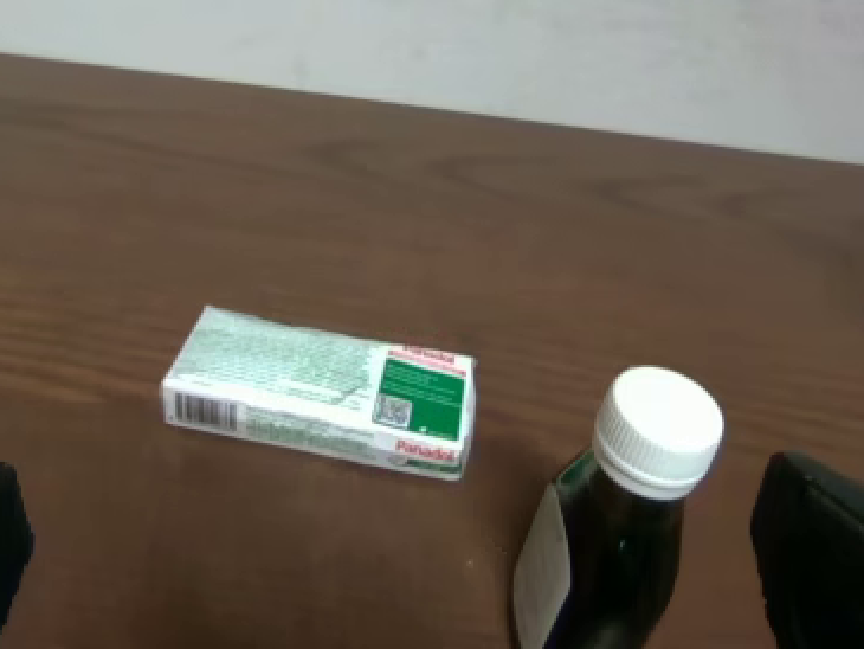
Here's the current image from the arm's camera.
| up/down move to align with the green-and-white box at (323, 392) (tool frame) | 12.2 cm down |
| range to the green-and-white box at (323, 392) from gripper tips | 21.3 cm |
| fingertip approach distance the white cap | 8.2 cm |
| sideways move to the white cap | 7.3 cm to the right |
